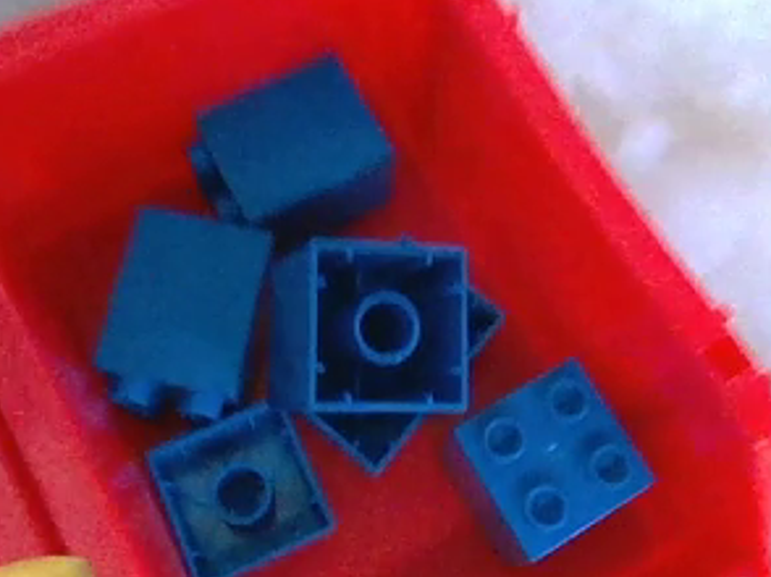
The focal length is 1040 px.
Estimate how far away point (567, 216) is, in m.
0.21
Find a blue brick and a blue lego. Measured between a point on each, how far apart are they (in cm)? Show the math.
Blue brick: at (237, 481), depth ≈ 23.3 cm
Blue lego: at (544, 465), depth ≈ 21.6 cm
Offset across the image ≈ 6.8 cm
Depth offset = 23.3 − 21.6 = 1.7 cm
Straight-line distance = √(offset across the image² + depth offset²) = √(6.8² + 1.7²) = 7.0 cm
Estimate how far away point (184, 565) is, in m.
0.23
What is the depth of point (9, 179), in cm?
22.5
